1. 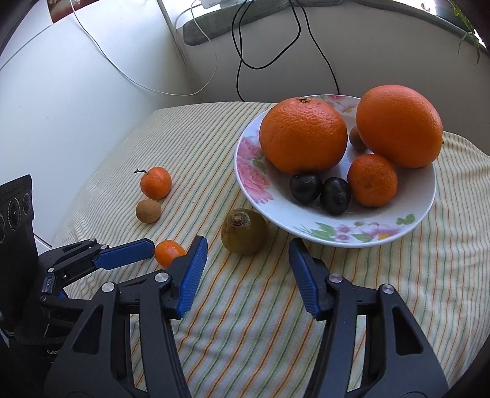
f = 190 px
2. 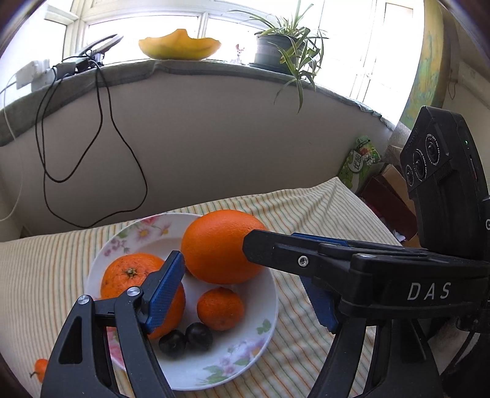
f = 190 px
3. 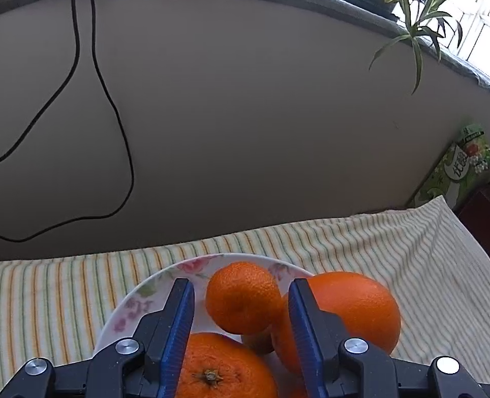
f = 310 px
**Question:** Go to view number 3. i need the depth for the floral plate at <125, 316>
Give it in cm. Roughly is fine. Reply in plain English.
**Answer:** The distance from the camera to the floral plate at <125, 316> is 16 centimetres.

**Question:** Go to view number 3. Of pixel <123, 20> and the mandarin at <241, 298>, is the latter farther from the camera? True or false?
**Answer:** false

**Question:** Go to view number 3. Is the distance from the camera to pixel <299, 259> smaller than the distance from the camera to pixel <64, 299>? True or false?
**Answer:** false

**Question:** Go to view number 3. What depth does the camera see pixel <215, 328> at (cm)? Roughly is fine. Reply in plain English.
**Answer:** The distance from the camera to pixel <215, 328> is 19 centimetres.

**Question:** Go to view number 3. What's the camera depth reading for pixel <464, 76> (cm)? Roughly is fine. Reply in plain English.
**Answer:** Pixel <464, 76> lies at roughly 51 centimetres from the camera.

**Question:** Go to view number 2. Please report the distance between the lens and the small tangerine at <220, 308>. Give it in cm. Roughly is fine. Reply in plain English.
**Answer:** The distance from the camera to the small tangerine at <220, 308> is 13 centimetres.

